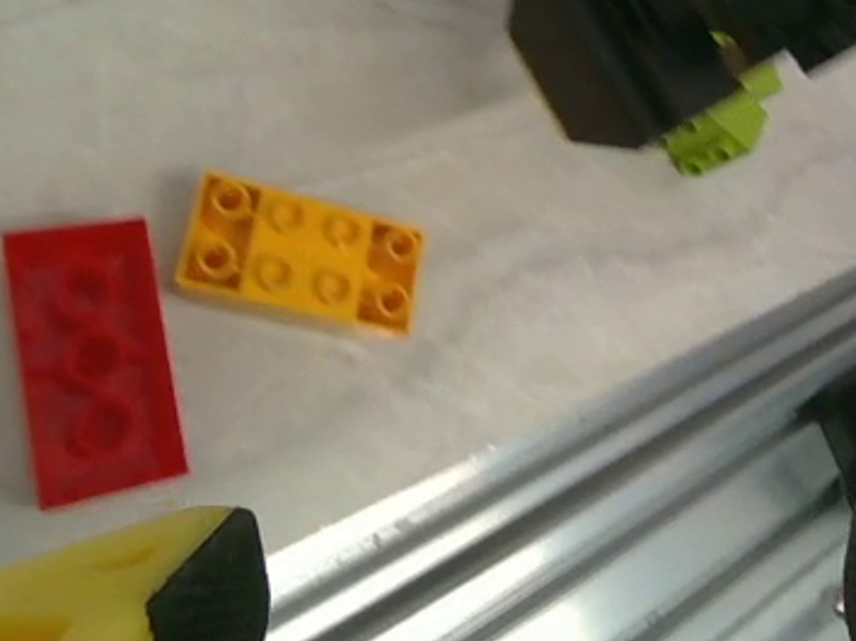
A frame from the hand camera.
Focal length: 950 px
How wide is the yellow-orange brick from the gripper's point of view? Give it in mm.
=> Looks like 31 millimetres.
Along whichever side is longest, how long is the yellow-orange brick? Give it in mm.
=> It measures roughly 63 millimetres.
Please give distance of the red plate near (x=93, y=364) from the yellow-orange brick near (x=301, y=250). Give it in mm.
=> My estimate is 58 millimetres.
